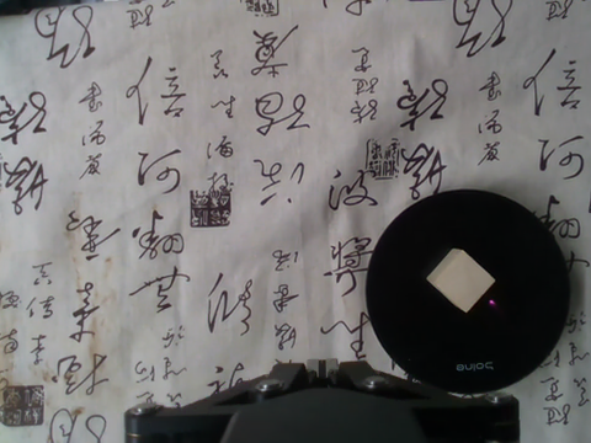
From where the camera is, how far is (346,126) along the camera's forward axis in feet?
1.371

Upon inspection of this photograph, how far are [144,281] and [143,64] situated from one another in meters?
0.164

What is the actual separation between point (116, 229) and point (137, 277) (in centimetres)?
4.0

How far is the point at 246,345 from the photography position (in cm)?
42.7

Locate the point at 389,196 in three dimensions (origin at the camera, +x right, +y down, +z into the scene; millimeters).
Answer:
(72, -19, 421)

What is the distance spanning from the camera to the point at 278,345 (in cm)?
42.5

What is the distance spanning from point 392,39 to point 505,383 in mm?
267

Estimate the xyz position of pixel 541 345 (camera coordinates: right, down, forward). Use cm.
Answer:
(18.0, 9.1, 39.8)

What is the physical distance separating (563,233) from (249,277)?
241mm

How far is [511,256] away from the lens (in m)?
0.399

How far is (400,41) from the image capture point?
0.409m

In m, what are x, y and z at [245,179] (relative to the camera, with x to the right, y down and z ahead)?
(-0.038, -0.032, 0.427)

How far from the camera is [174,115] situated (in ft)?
1.417

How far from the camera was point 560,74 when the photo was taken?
411 millimetres

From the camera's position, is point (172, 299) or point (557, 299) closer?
point (557, 299)

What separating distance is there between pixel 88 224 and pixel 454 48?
12.11 inches

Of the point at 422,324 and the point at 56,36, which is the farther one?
the point at 56,36

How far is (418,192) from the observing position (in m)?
0.420

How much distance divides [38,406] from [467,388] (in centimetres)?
32.0

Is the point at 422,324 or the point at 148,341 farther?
the point at 148,341

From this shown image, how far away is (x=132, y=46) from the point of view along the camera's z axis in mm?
427
